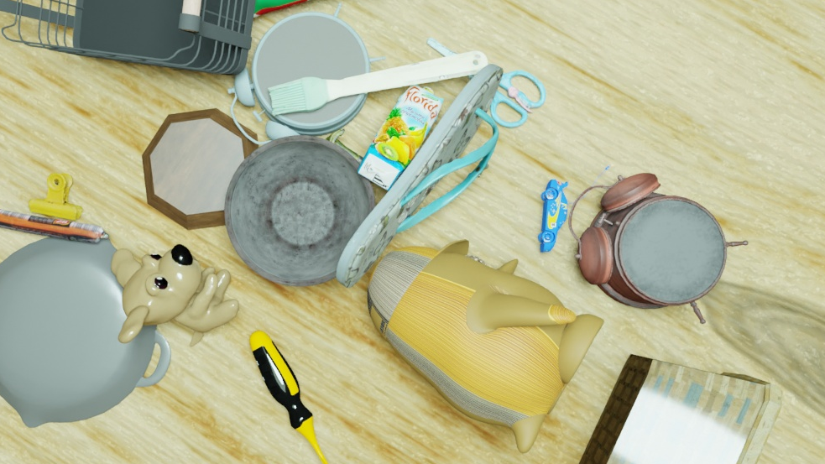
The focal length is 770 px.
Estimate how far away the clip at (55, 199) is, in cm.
79.8
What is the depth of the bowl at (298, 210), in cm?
76.9
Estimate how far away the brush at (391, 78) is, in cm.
75.5
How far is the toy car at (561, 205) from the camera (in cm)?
77.1
